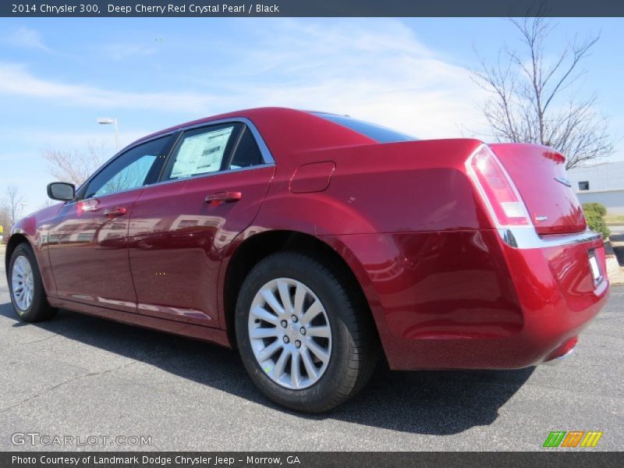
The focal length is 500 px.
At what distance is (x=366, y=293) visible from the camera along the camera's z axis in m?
2.28

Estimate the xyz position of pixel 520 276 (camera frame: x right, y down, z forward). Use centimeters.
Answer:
(84, 17, 199)

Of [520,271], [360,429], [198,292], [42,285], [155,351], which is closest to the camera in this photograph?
[520,271]

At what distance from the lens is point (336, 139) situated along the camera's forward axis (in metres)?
2.66

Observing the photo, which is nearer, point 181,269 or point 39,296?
point 181,269

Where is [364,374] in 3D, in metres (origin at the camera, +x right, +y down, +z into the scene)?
(0.25, 0.68, 2.39)

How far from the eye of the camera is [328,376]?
238cm

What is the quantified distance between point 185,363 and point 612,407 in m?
2.60

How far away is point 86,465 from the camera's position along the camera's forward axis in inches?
82.7

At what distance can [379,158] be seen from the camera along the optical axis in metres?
2.34

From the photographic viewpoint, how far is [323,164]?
2527mm

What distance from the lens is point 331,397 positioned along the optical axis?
238 cm

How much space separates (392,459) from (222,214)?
61.3 inches

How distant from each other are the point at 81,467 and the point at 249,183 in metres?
1.58

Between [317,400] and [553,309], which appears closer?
[553,309]

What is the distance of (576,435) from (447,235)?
1103 mm

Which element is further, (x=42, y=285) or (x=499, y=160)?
(x=42, y=285)

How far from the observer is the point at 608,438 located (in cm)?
220

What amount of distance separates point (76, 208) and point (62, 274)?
576 mm

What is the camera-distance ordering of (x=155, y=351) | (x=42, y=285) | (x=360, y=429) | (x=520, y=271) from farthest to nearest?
(x=42, y=285) > (x=155, y=351) > (x=360, y=429) > (x=520, y=271)

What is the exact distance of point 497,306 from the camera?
203 cm

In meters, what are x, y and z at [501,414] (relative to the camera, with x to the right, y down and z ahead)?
(0.95, 0.90, 2.47)

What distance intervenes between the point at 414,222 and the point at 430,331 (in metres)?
0.48
